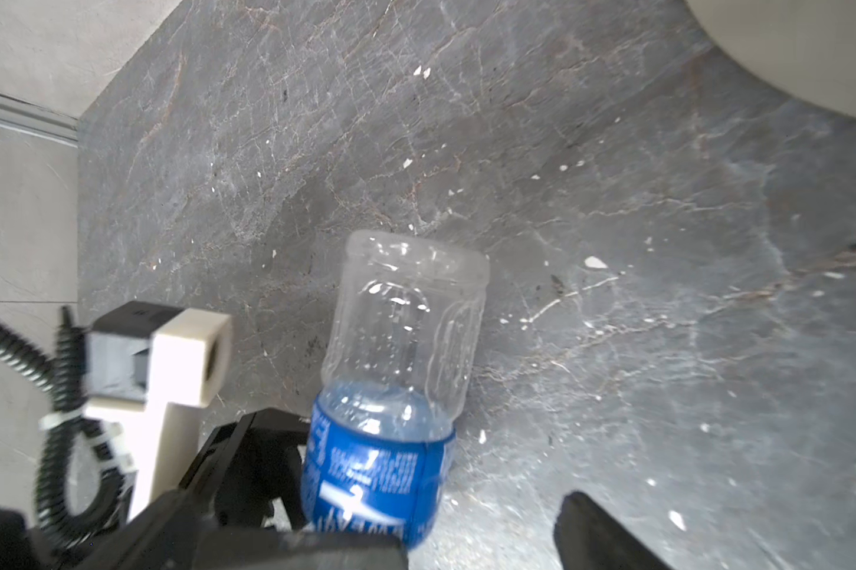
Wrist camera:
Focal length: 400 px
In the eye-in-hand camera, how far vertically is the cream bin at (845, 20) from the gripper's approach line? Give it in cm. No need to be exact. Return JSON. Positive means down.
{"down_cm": -10}

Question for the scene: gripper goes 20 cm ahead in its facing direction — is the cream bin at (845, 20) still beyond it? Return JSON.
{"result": false}

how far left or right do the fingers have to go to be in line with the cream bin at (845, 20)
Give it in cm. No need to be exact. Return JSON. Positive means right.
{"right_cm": 16}

